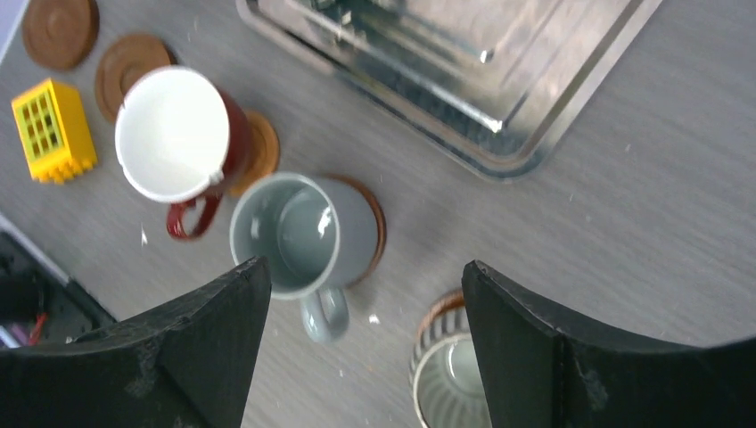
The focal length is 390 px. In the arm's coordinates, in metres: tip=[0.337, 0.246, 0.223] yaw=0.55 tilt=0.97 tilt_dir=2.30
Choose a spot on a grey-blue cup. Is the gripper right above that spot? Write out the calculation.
Grey-blue cup: pixel (303, 220)
Spot straight below the gripper: (426, 254)
Offset right in the picture ≈ -0.119 m
Offset up in the picture ≈ 0.033 m
Picture right, in the arm's axes = (cos(yaw), sin(yaw)) = (cos(0.55), sin(0.55)) = (0.853, 0.523)
Picture up, in the arm's axes = (-sin(yaw), cos(yaw)) = (-0.523, 0.853)
Move = offset right × picture right + offset up × picture up = -0.119 × (0.853, 0.523) + 0.033 × (-0.523, 0.853) = (-0.119, -0.034) m
Goal = tip + move = (0.337, 0.246) + (-0.119, -0.034) = (0.218, 0.212) m
Distance to move = √((-0.119)² + (-0.034)²) = 0.124 m
Lined up (within 0.02 m)? 0.124 ≥ 0.02, so no
